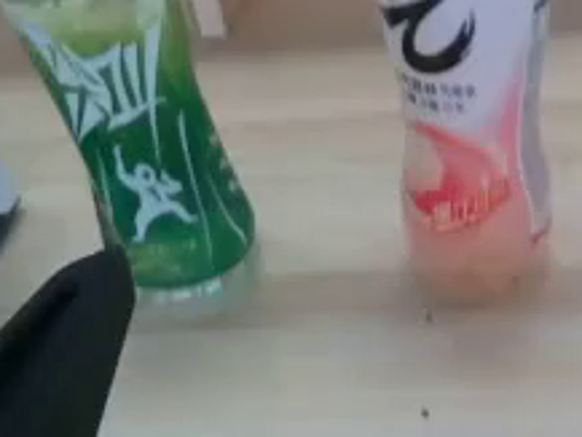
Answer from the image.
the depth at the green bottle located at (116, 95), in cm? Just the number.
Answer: 34.6
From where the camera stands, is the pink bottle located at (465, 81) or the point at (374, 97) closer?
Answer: pink bottle located at (465, 81)
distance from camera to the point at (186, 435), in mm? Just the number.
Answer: 366
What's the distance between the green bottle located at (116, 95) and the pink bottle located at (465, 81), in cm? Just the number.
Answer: 13.0
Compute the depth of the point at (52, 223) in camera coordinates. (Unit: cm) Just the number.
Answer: 50.6
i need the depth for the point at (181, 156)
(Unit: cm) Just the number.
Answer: 37.2
